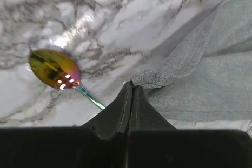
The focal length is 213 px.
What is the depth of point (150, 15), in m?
0.278
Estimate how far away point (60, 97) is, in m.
0.273
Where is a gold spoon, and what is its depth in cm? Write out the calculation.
Pixel: (54, 69)
Opposite edges: (57, 89), (79, 67)
Size in the image = √((79 - 57)² + (89 - 67)²) = 31 px
Actual size ≈ 3.6 cm
Depth = focal length · actual size / size in the image = 213 · 3.6 / 31 = 24.7 cm
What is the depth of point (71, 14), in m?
0.258
